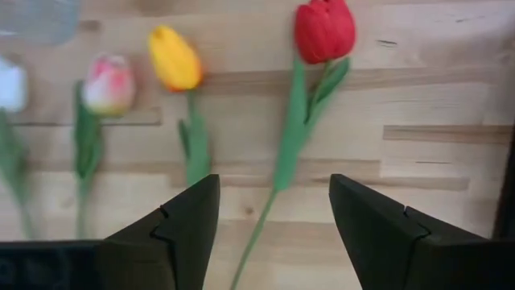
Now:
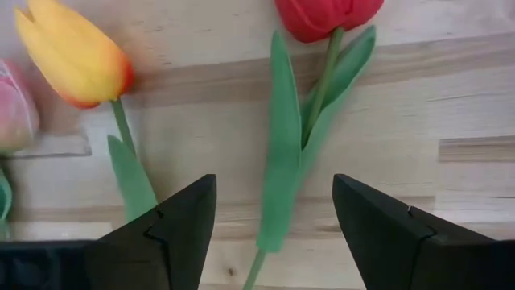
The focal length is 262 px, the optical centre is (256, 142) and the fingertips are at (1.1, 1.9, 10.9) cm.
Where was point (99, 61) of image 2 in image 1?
[189, 66]
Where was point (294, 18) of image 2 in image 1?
[305, 50]
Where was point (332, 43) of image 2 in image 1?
[325, 65]
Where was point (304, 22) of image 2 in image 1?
[312, 53]
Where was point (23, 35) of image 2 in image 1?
[151, 47]
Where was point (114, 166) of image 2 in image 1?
[181, 134]
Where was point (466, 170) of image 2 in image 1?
[399, 145]
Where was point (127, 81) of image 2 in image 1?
[201, 79]
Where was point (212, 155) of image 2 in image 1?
[244, 129]
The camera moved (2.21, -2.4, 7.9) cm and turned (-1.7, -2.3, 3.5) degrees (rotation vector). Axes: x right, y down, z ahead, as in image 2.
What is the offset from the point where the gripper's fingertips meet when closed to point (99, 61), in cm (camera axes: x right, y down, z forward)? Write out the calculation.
Match in image 1: (189, 66)
Lens distortion: small
Corrected for the turn = (189, 66) rotated by (1.7, 2.3, -3.5) degrees = (195, 62)
Shift in x = 195 - 99 = 96 px
Pixels from centre = 195 - 256 = -61 px
Depth = (focal length * move right - pixels from centre * move ahead) / shift = (262 * 2.21 - (-61) * 7.9) / 96 = (579.02 - (-481.9)) / 96 = 1060.92 / 96 = 11.1 cm
Right of the camera = (x - centre x) * depth / focal length = (99 - 256) * 11.1 / 262 = -6.7 cm
Down from the camera = (y - centre y) * depth / focal length = (61 - 142) * 11.1 / 262 = -3.4 cm
Offset = (right, down, depth) - fingertips = (-6.7, -3.4, 11.1) - (1.1, 1.9, 10.9) = (-7.8, -5.3, 0.2) cm
Is that point where the fingertips would close? no
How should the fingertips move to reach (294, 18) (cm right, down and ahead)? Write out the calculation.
Match in image 1: (305, 50)
Lens distortion: small
Corrected for the turn = (305, 50) rotated by (1.7, 2.3, -3.5) degrees = (310, 37)
Shift in y = 37 - 18 = 19 px
Pixels from centre = 37 - 142 = -105 px
Depth = (focal length * move down - pixels from centre * move ahead) / shift = (262 * (-2.4) - (-105) * 7.9) / 19 = (-628.8 - (-829.5)) / 19 = 200.7 / 19 = 10.6 cm
Right of the camera = (x - centre x) * depth / focal length = (294 - 256) * 10.6 / 262 = 1.5 cm
Down from the camera = (y - centre y) * depth / focal length = (18 - 142) * 10.6 / 262 = -5.0 cm
Offset = (right, down, depth) - fingertips = (1.5, -5.0, 10.6) - (1.1, 1.9, 10.9) = (0.4, -6.9, -0.3) cm
Is that point where the fingertips would close? no
